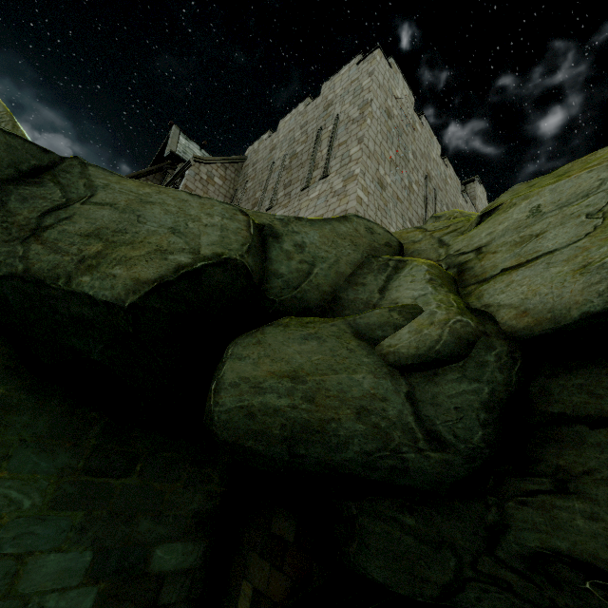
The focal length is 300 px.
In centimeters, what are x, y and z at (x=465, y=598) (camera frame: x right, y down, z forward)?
(168, 307, 316)

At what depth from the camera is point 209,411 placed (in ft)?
11.2

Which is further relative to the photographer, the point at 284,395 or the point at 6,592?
the point at 6,592

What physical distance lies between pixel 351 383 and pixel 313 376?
439 millimetres

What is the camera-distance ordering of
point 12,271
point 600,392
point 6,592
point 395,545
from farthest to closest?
1. point 6,592
2. point 395,545
3. point 12,271
4. point 600,392

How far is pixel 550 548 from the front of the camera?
2963 millimetres

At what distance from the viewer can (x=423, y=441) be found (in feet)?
10.7

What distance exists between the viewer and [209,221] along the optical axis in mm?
3850

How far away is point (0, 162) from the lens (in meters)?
3.48

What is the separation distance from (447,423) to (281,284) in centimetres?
265

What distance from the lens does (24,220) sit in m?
3.41

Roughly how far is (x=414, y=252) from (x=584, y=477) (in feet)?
11.6

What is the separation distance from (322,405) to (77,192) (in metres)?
3.89

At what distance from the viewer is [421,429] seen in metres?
3.32

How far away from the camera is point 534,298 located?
3115 mm

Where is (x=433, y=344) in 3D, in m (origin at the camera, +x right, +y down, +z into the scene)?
(1.45, 0.45, 3.40)

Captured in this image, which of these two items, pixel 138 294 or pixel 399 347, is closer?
pixel 138 294

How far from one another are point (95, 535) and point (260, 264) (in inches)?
186

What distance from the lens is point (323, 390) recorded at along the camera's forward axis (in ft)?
11.1

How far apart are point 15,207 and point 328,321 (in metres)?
3.89

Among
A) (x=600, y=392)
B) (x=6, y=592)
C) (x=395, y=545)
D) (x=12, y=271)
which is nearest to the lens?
(x=600, y=392)

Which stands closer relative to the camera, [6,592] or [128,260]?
[128,260]

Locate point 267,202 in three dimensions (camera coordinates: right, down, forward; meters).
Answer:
(-1.68, -4.65, 13.96)
